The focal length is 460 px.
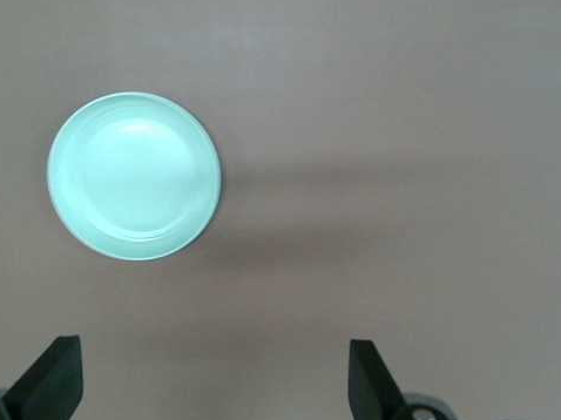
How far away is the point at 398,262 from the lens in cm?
58.4

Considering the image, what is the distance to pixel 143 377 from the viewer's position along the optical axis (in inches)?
23.68

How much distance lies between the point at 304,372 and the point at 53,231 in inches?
14.58

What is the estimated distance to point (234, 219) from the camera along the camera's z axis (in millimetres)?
559

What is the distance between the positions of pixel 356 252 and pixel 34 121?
42.2cm

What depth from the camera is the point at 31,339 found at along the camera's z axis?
580 millimetres

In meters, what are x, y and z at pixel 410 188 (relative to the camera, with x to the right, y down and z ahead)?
(0.157, -0.027, 0.563)

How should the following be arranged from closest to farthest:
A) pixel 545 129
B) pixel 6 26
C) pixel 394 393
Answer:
pixel 394 393 → pixel 6 26 → pixel 545 129

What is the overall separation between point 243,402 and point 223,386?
36 millimetres

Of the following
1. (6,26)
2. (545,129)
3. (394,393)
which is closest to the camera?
(394,393)

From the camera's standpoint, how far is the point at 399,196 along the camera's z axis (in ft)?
1.85

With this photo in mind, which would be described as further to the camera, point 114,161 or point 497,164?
point 497,164

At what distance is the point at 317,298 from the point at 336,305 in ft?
0.09

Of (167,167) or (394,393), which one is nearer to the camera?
(394,393)

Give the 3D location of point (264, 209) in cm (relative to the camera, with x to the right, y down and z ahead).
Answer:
(-2.0, -0.1, 55.8)

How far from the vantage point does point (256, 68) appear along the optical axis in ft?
1.70

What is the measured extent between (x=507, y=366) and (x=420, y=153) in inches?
12.30

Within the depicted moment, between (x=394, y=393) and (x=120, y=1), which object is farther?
(x=120, y=1)

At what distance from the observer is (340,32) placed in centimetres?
51.4

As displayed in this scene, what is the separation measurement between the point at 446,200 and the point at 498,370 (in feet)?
0.81

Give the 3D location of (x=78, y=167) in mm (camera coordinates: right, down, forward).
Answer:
(-242, -51, 524)

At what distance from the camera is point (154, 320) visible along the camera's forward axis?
583 mm

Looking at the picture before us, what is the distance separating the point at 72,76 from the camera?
505mm
